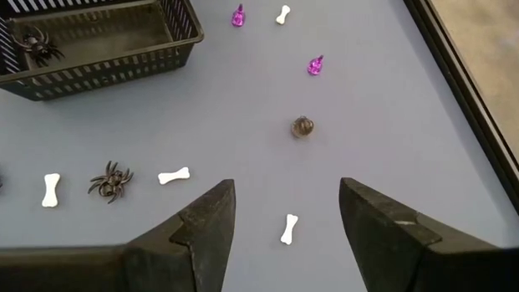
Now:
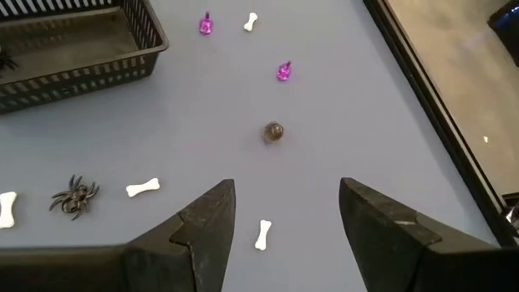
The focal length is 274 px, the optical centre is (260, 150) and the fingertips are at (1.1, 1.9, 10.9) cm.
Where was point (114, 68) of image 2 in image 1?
[151, 58]
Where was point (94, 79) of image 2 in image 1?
[132, 69]
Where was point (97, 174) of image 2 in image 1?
[131, 161]
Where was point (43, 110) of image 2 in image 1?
[85, 98]
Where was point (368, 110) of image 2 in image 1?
[401, 107]
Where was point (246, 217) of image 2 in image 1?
[275, 211]
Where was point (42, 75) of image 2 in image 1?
[83, 64]
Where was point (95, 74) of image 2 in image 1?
[133, 64]
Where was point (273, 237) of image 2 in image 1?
[300, 231]
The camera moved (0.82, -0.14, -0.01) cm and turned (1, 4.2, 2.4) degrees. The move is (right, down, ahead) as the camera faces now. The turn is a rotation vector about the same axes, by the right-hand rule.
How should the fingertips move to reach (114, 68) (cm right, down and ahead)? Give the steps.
Same point in image 1: (151, 58)
Lens distortion: small
Without the rotation = (151, 58) rotated by (-1, -4.2, -2.4) degrees = (124, 66)
Shift in x = 124 - 114 = 10 px
Pixels from centre = 124 - 260 = -136 px
Depth = (focal length * move right - pixels from centre * move ahead) / shift = (274 * 0.82 - (-136) * (-0.01)) / 10 = (224.68 - 1.36) / 10 = 223.32 / 10 = 22.3 cm
Right of the camera = (x - centre x) * depth / focal length = (114 - 260) * 22.3 / 274 = -11.9 cm
Down from the camera = (y - centre y) * depth / focal length = (68 - 150) * 22.3 / 274 = -6.7 cm
From the fingertips = (right, down, depth) - fingertips = (-11.9, -6.7, 22.3) - (1.1, 1.9, 10.9) = (-13.0, -8.6, 11.4) cm
Is that point where the fingertips would close? no
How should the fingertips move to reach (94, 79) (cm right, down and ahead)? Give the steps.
Same point in image 1: (132, 69)
Lens distortion: small
Without the rotation = (132, 69) rotated by (-1, -4.2, -2.4) degrees = (104, 77)
Shift in x = 104 - 94 = 10 px
Pixels from centre = 104 - 260 = -156 px
Depth = (focal length * move right - pixels from centre * move ahead) / shift = (274 * 0.82 - (-156) * (-0.01)) / 10 = (224.68 - 1.56) / 10 = 223.12 / 10 = 22.3 cm
Right of the camera = (x - centre x) * depth / focal length = (94 - 260) * 22.3 / 274 = -13.5 cm
Down from the camera = (y - centre y) * depth / focal length = (79 - 150) * 22.3 / 274 = -5.8 cm
From the fingertips = (right, down, depth) - fingertips = (-13.5, -5.8, 22.3) - (1.1, 1.9, 10.9) = (-14.6, -7.7, 11.4) cm
Is that point where the fingertips would close? no
